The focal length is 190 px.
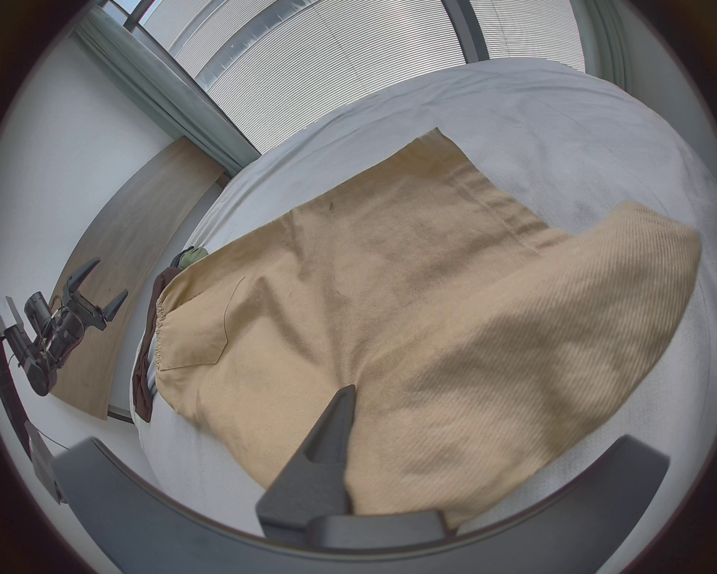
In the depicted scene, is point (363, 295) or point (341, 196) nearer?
point (363, 295)

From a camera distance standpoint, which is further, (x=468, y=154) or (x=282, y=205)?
(x=282, y=205)

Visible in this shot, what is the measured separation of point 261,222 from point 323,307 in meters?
0.273

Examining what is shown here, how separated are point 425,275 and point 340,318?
0.216 ft

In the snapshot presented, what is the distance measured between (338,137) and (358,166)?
22.9cm

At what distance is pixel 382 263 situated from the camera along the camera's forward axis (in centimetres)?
14.0

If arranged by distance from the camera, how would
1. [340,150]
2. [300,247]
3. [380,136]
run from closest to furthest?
[300,247] → [380,136] → [340,150]

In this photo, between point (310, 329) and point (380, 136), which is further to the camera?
point (380, 136)

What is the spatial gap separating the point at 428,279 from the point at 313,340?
9.9cm

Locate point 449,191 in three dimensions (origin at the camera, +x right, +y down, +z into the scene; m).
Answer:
(0.075, -0.078, 0.140)

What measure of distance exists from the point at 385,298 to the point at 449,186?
4.32 inches

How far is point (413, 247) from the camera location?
0.133 m

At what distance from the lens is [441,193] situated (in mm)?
143

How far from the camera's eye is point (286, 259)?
7.69 inches

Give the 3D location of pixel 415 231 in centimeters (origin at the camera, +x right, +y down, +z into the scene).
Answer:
(4.3, -4.2, 13.9)

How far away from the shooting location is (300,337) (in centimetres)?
15.8

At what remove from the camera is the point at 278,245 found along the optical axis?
0.214 m

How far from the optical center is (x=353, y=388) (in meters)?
0.110

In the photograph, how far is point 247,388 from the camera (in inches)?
5.73

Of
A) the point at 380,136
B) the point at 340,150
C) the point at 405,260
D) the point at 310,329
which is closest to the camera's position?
the point at 405,260

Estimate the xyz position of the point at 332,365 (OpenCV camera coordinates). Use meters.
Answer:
(-0.018, 0.056, 0.134)

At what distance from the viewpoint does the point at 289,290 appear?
0.164 metres

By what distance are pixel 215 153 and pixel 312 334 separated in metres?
1.424
